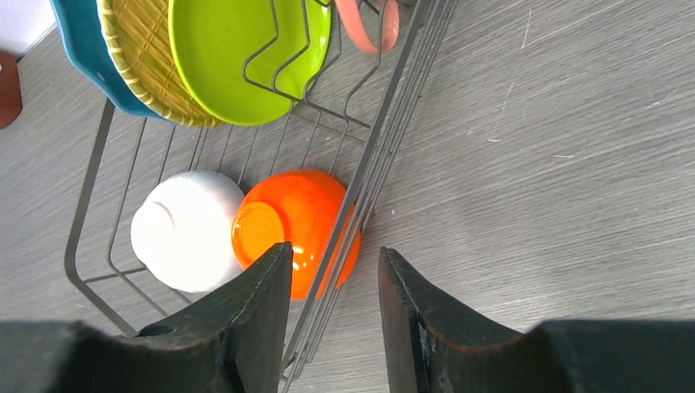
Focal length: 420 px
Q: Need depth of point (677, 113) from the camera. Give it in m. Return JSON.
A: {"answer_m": 0.258}
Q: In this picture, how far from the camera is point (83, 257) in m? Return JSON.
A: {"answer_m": 0.559}
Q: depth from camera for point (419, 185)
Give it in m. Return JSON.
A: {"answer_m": 0.335}
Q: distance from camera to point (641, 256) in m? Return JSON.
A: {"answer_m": 0.264}
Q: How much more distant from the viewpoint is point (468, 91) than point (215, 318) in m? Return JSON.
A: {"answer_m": 0.239}
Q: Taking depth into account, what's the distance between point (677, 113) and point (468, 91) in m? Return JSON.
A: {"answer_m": 0.130}
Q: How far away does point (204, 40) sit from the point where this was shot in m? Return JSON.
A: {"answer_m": 0.282}
